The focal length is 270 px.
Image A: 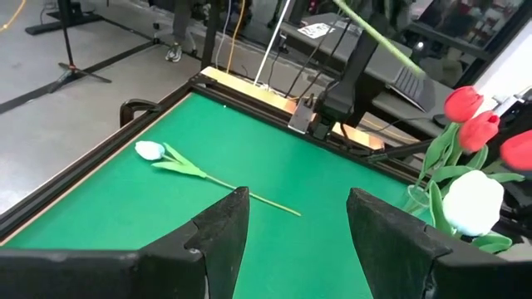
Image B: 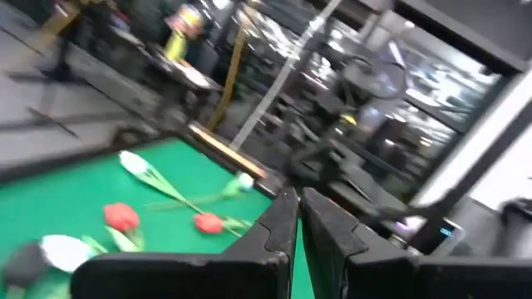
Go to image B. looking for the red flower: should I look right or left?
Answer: left
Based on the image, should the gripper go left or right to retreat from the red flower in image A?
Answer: left
